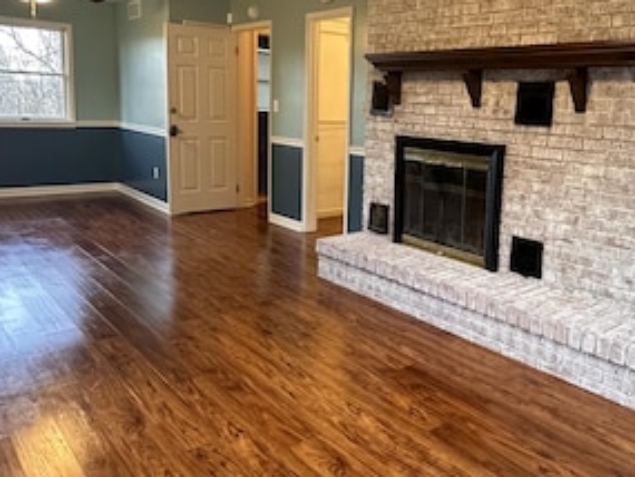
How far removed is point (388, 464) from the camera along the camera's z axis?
226 cm

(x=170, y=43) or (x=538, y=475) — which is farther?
(x=170, y=43)

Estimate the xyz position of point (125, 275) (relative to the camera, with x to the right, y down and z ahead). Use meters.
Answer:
(-1.36, 0.24, 4.64)

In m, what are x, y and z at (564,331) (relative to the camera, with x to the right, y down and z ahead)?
(1.24, 0.45, 2.73)

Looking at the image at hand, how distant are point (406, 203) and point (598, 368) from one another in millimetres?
1913

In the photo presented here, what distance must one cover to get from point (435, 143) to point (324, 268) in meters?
1.29

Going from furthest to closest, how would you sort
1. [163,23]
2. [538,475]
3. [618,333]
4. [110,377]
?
1. [163,23]
2. [110,377]
3. [618,333]
4. [538,475]

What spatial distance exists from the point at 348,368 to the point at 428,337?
0.61 meters

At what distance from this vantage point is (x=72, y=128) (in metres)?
7.75

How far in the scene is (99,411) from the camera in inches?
108

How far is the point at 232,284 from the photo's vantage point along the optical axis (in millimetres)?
4407

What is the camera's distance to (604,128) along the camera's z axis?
2.84m

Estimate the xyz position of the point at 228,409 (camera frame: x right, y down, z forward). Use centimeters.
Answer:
(-35, 73, 271)

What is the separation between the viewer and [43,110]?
299 inches

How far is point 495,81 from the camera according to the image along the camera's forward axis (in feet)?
11.2

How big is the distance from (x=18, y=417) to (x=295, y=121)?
377 cm

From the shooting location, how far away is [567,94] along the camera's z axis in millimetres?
3011

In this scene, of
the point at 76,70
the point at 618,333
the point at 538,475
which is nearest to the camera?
the point at 538,475

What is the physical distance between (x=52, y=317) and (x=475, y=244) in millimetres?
2616

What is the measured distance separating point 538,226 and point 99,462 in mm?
2436

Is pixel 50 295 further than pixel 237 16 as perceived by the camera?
No

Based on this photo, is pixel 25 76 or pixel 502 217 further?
pixel 25 76

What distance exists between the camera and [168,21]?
6.38 m
